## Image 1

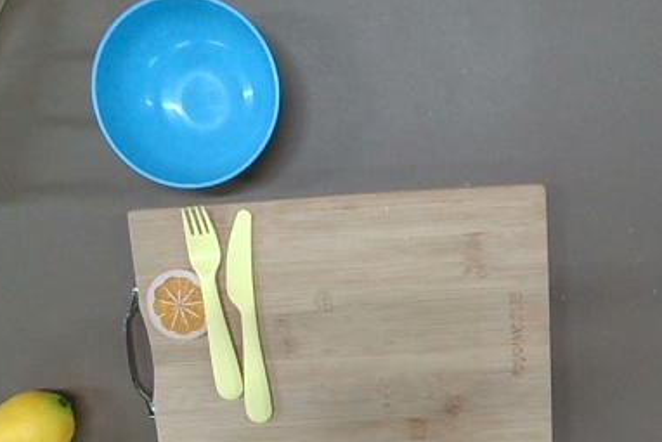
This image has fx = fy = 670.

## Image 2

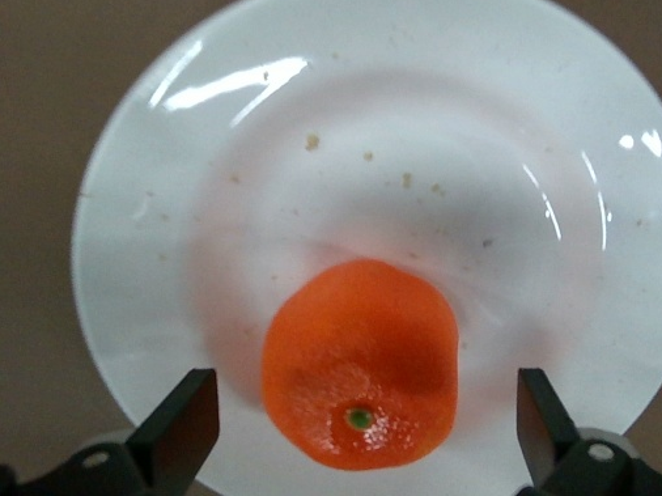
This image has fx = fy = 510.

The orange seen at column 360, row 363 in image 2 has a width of 6.4 cm.
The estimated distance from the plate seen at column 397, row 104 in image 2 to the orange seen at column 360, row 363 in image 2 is 8.6 cm.
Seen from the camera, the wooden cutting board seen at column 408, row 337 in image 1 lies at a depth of 53.7 cm.
